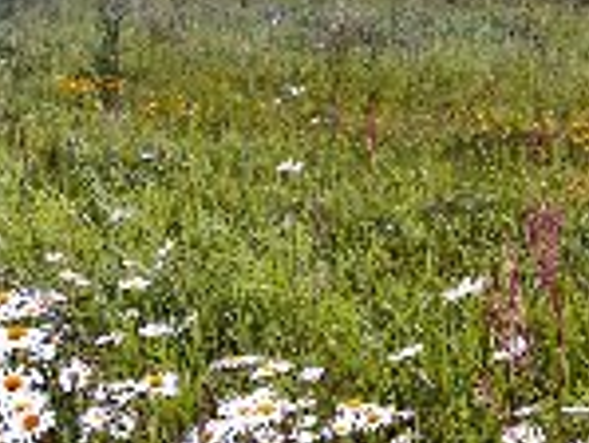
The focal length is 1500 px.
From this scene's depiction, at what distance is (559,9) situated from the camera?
58.4 ft

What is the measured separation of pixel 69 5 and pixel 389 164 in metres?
12.4

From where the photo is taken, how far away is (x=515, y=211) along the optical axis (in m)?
6.57

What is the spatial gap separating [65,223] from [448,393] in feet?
8.21

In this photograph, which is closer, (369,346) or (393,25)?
(369,346)

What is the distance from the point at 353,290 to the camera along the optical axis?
18.3 feet

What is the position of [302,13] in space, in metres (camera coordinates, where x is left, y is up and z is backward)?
(-0.09, 2.45, -17.58)

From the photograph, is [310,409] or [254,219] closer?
[310,409]

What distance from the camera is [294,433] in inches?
144

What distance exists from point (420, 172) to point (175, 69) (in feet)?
17.0

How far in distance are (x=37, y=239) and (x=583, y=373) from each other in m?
2.49

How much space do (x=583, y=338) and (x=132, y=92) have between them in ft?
22.7

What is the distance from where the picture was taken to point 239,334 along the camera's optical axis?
4872 mm

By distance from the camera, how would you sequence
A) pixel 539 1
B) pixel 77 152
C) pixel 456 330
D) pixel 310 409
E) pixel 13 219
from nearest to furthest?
pixel 310 409, pixel 456 330, pixel 13 219, pixel 77 152, pixel 539 1

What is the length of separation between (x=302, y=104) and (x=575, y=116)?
193cm

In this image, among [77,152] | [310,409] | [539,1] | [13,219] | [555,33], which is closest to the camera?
[310,409]

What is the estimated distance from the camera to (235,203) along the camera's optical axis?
6845mm

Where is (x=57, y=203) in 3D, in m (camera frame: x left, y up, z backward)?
(1.04, 0.08, -6.56)

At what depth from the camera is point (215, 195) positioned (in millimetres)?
6922

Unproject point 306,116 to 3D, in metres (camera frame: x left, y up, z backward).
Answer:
(-0.08, 0.70, -9.94)

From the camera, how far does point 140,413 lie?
14.3ft

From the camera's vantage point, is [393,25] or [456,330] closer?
[456,330]

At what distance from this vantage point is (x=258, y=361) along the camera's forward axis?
4.23 m
